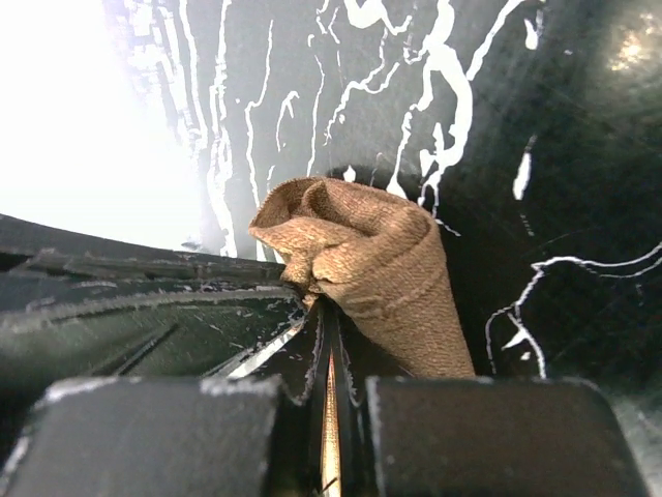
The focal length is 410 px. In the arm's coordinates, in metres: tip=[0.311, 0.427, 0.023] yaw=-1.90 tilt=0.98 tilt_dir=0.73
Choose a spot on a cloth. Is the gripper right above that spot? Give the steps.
Cloth: at (357, 243)
Going straight down, the gripper lands at: (354, 295)
Error right in the picture ≈ 0.032 m
Error up in the picture ≈ 0.040 m
Picture right, in the arm's axes = (cos(yaw), sin(yaw)) = (cos(-1.90), sin(-1.90)) = (-0.323, -0.946)
Picture up, in the arm's axes = (-sin(yaw), cos(yaw)) = (0.946, -0.323)
Move = error right · picture right + error up · picture up = 0.032 · (-0.323, -0.946) + 0.040 · (0.946, -0.323) = (0.028, -0.043) m
Target = tip + move = (0.311, 0.427) + (0.028, -0.043) = (0.339, 0.384) m
Distance to move = √(0.028² + (-0.043)²) = 0.051 m
Lined up (within 0.02 m)? 0.051 ≥ 0.02, so no
